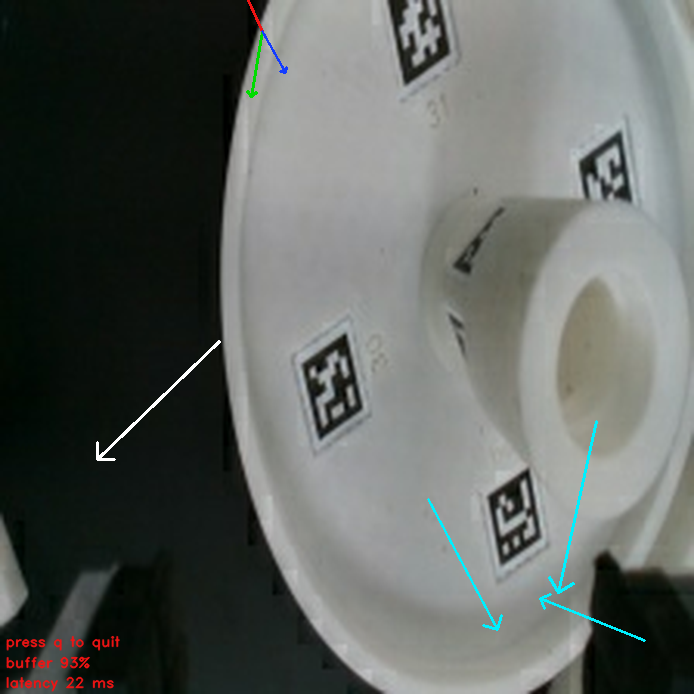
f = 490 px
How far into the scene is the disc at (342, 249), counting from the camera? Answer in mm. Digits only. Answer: 201
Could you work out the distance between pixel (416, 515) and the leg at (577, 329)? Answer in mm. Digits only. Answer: 96
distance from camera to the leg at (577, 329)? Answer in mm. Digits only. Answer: 138
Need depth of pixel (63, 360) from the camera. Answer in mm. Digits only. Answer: 195
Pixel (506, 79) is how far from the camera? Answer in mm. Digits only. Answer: 201
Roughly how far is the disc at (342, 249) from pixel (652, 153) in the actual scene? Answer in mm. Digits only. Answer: 135
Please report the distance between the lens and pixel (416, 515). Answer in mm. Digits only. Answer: 215
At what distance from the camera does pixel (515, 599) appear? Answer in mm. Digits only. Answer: 224
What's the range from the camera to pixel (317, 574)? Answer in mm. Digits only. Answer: 204
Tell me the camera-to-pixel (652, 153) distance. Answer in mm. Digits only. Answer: 210
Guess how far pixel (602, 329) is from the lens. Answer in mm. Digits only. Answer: 131
